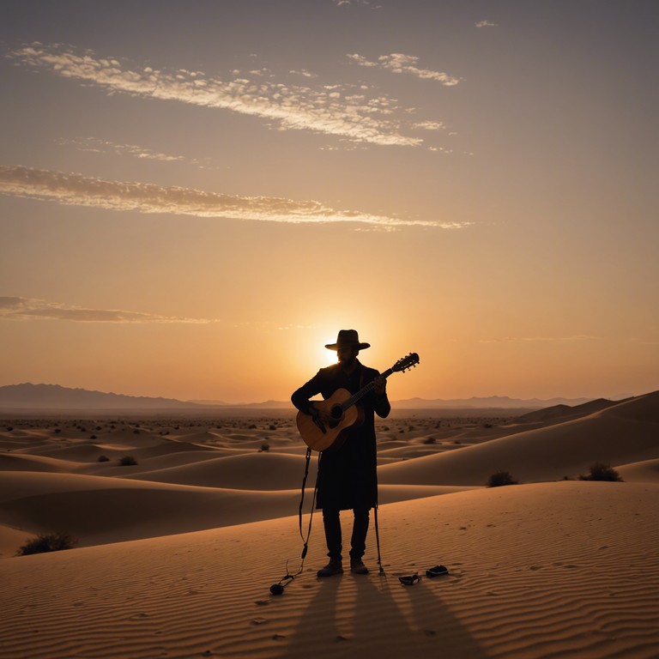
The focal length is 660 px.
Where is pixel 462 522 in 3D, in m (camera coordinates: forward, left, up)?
(10.45, -2.11, -3.06)

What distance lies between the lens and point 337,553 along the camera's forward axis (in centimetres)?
704

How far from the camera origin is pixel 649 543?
7.91 metres

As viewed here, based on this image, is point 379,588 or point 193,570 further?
point 193,570

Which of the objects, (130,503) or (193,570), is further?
(130,503)

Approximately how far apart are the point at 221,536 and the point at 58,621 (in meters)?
5.34

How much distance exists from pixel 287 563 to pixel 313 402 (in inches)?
90.2

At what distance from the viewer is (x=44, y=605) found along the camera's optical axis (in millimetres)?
6766

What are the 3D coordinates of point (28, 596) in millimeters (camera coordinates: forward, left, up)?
(7297, 3336, -2965)

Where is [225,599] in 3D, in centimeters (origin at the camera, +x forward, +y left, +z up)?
(631, 100, -259)

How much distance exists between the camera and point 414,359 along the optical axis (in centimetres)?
685

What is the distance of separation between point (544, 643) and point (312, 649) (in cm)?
169

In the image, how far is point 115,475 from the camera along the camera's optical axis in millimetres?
27406

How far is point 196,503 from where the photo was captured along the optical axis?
63.0 feet

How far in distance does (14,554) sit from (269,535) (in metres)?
5.93

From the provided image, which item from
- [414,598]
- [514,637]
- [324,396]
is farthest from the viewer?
[324,396]

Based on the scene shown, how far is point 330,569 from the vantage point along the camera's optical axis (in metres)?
6.89

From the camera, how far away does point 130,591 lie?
23.1 ft

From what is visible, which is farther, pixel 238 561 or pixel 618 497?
pixel 618 497

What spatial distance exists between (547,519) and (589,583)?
3.87 m

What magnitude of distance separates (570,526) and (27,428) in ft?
219

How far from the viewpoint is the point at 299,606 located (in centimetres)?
580

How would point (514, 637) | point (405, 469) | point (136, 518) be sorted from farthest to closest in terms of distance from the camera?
point (405, 469) > point (136, 518) > point (514, 637)
